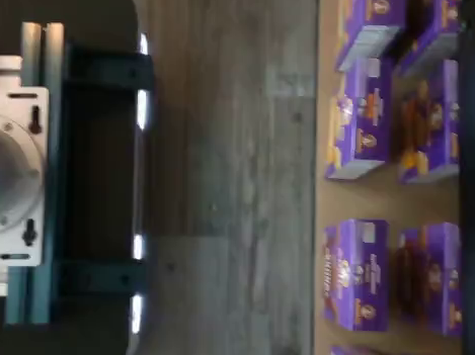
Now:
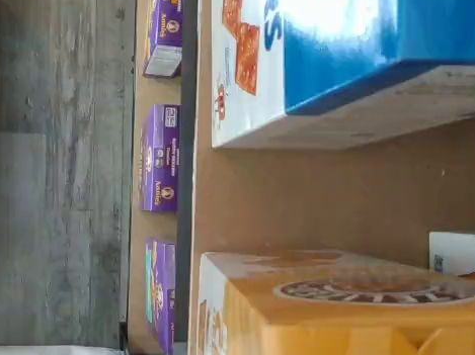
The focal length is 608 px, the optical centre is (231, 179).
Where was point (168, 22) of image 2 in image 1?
[364, 137]
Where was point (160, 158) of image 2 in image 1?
[359, 275]
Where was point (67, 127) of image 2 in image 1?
[247, 230]
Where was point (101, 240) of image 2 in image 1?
[281, 344]
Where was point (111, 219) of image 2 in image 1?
[291, 323]
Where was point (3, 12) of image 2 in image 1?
[190, 123]
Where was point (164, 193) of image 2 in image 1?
[364, 312]
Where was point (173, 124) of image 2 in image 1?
[372, 240]
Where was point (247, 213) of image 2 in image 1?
out of view
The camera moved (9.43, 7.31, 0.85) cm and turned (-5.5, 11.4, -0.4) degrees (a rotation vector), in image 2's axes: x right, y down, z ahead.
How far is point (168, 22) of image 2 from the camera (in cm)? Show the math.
Match in image 1: (364, 137)
Lens distortion: small
Without the rotation = (364, 137) rotated by (5.5, -11.4, 0.4) degrees = (242, 80)
Shift in x = 242 - 168 = 74 px
Pixels from centre = 242 - 231 = 11 px
Depth = (focal length * move right - pixels from centre * move ahead) / shift = (608 * 9.43 - 11 * 0.85) / 74 = (5733.44 - 9.35) / 74 = 5724.09 / 74 = 77.4 cm
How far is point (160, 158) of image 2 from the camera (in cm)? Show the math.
Match in image 1: (359, 275)
Lens distortion: small
Without the rotation = (359, 275) rotated by (5.5, -11.4, 0.4) degrees = (235, 215)
Shift in x = 235 - 160 = 75 px
Pixels from centre = 235 - 231 = 4 px
Depth = (focal length * move right - pixels from centre * move ahead) / shift = (608 * 9.43 - 4 * 0.85) / 75 = (5733.44 - 3.4) / 75 = 5730.04 / 75 = 76.4 cm
